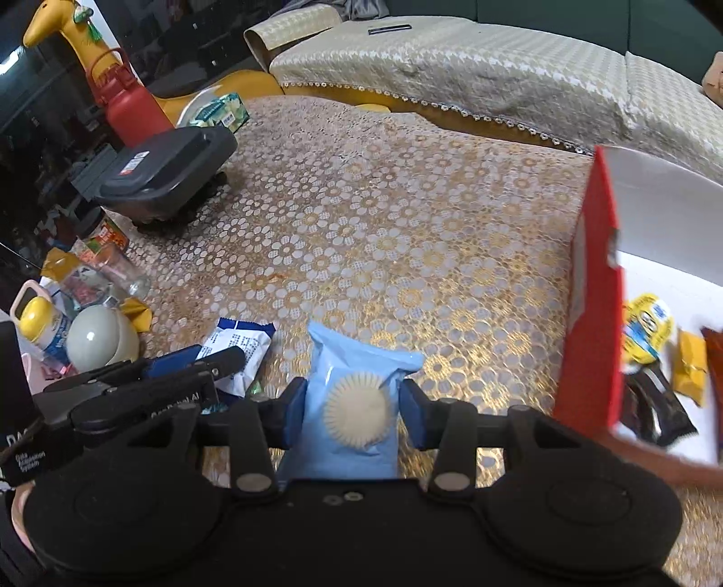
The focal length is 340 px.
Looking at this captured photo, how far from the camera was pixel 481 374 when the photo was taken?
9.09 inches

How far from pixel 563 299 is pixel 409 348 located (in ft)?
0.449

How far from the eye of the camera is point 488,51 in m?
0.657

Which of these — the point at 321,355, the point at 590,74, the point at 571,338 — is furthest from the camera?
the point at 590,74

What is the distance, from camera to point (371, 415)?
0.124m

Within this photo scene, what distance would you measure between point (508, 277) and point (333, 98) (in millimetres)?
1111

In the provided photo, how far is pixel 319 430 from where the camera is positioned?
123 mm

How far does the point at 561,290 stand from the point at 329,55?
43.88 inches

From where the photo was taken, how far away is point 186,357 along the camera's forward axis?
23.2cm

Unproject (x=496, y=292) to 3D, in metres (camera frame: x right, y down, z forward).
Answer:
(0.116, -0.012, 0.260)

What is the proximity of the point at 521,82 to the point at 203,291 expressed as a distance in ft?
2.756

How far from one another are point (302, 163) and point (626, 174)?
387 mm

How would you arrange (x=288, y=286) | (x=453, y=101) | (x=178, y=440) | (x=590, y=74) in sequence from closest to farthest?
(x=178, y=440) < (x=288, y=286) < (x=590, y=74) < (x=453, y=101)

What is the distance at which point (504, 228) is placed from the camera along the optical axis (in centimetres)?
29.1

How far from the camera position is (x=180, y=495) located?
48 mm

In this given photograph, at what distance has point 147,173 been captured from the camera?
34.7cm

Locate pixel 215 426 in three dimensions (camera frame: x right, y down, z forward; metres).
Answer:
(-0.038, 0.032, 0.082)

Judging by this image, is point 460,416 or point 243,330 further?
point 243,330

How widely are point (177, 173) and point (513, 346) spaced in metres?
0.415

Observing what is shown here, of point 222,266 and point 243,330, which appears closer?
point 243,330

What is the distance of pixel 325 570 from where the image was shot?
0.038m

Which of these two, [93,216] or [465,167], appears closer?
[465,167]

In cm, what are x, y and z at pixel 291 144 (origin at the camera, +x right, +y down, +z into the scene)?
(-9.8, -25.0, 46.7)
